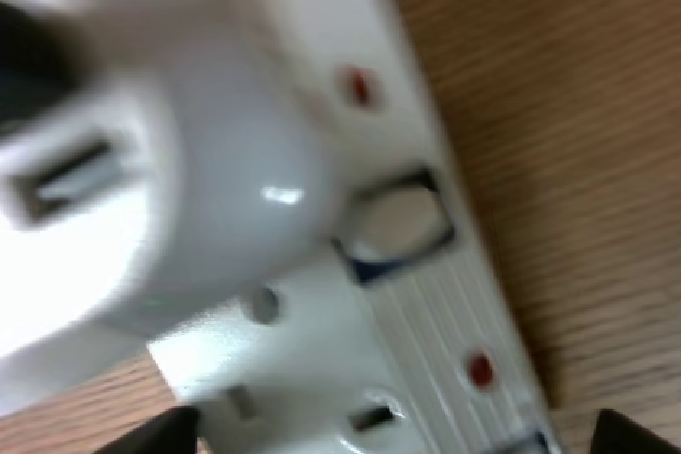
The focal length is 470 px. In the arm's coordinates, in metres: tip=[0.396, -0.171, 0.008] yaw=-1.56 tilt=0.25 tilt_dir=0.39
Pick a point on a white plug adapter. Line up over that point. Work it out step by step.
White plug adapter: pixel (109, 159)
Where the gripper would land: (393, 430)
Offset right in the image ≈ -0.030 m
Offset up in the image ≈ 0.053 m
Image right, in the arm's axes = (cos(yaw), sin(yaw)) = (cos(-1.56), sin(-1.56)) = (0.011, -1.000)
Image up, in the arm's axes = (-sin(yaw), cos(yaw)) = (1.000, 0.011)
Move = offset right × image right + offset up × image up = -0.030 × (0.011, -1.000) + 0.053 × (1.000, 0.011) = (0.053, 0.031) m
Goal = tip + move = (0.396, -0.171) + (0.053, 0.031) = (0.449, -0.140) m
Distance to move = √(0.053² + 0.031²) = 0.061 m
Already lined up (within 0.02 m)? 0.061 ≥ 0.02, so no
